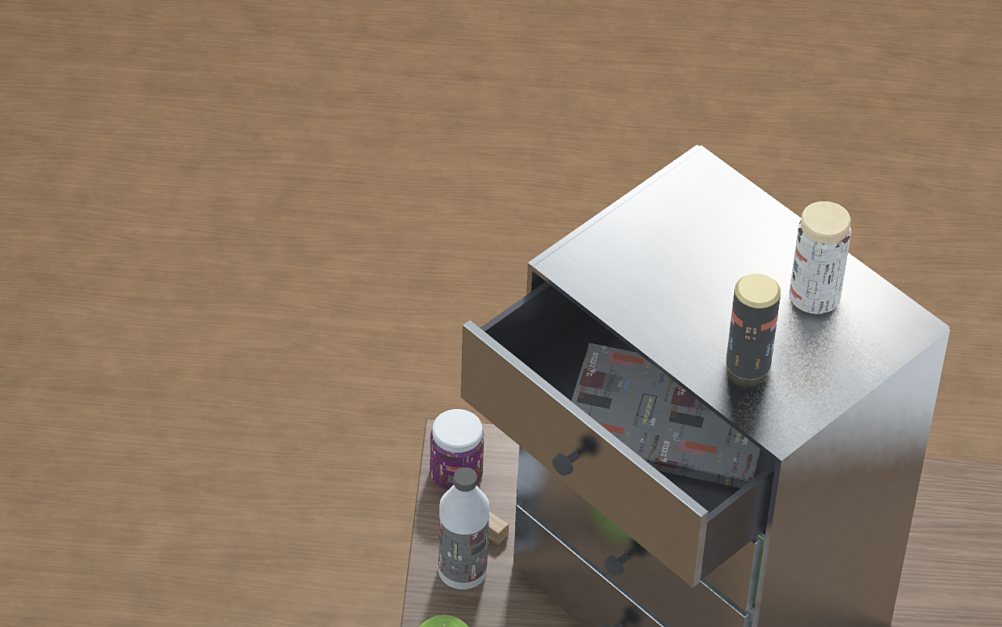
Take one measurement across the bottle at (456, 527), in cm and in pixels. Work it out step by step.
Actual size ≈ 6.3 cm
Edge pixels: (439, 527), (487, 528)
Size in pixels = sqrt((487 - 439)^2 + (528 - 527)^2) = 48 px
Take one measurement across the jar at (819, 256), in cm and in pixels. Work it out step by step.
Actual size ≈ 6.0 cm
Edge pixels: (795, 253), (846, 261)
Size in pixels = sqrt((846 - 795)^2 + (261 - 253)^2) = 52 px
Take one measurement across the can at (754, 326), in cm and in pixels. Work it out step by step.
Actual size ≈ 5.2 cm
Edge pixels: (730, 323), (775, 329)
Size in pixels = sqrt((775 - 730)^2 + (329 - 323)^2) = 45 px
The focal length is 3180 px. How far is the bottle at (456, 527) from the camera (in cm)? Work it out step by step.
Depth = focal length * actual size / size in pixels = 3180 * 6.3 / 48 = 417.4 cm
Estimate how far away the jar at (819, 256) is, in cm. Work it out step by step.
Depth = focal length * actual size / size in pixels = 3180 * 6.0 / 52 = 366.9 cm
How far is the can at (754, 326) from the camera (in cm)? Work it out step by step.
Depth = focal length * actual size / size in pixels = 3180 * 5.2 / 45 = 367.5 cm
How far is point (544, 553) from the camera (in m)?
4.167
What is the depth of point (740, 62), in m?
6.162
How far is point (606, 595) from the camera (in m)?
4.099
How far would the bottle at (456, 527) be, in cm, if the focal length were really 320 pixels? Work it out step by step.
Depth = focal length * actual size / size in pixels = 320 * 6.3 / 48 = 42.0 cm
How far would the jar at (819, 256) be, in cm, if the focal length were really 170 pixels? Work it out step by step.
Depth = focal length * actual size / size in pixels = 170 * 6.0 / 52 = 19.6 cm
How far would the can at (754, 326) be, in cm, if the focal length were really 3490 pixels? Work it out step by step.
Depth = focal length * actual size / size in pixels = 3490 * 5.2 / 45 = 403.3 cm
